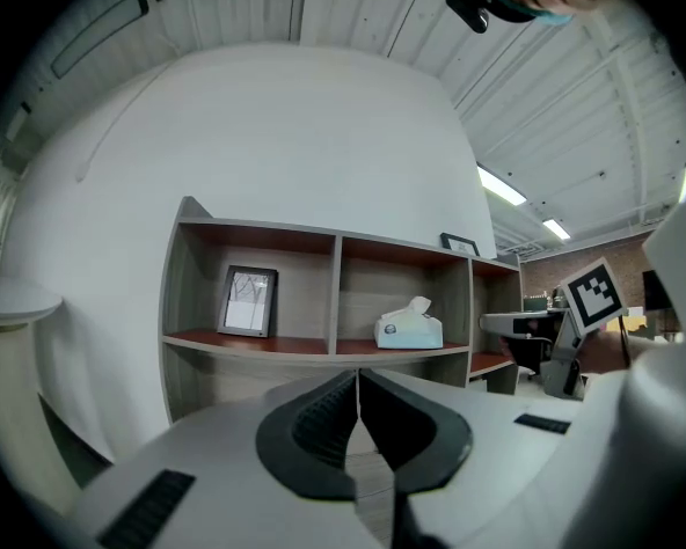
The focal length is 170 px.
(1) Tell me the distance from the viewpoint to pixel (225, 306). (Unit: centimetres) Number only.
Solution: 33.9
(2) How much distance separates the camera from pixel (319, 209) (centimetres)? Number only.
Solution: 44.3
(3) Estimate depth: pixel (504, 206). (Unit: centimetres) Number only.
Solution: 223.6
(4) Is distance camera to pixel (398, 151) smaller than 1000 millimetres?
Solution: yes
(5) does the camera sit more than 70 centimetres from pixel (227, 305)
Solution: no
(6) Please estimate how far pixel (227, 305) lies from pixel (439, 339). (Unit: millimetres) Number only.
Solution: 449
